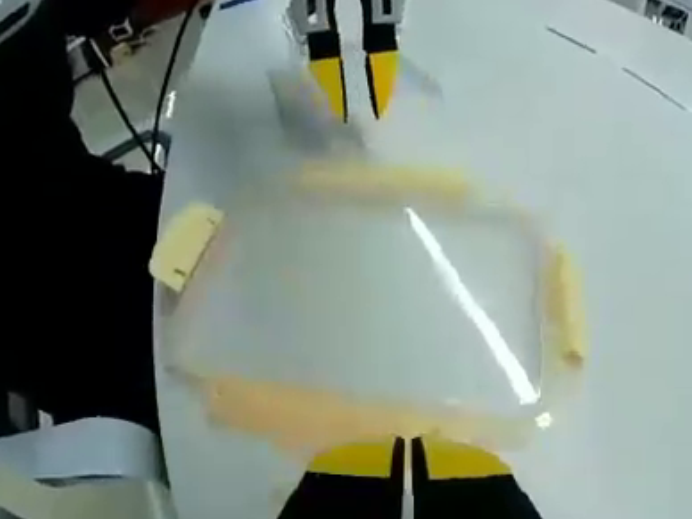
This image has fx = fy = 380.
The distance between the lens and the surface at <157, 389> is 7 inches.
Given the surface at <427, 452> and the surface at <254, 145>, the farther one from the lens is the surface at <254, 145>.
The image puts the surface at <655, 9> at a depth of 73 inches.
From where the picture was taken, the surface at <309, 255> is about 9 inches away.
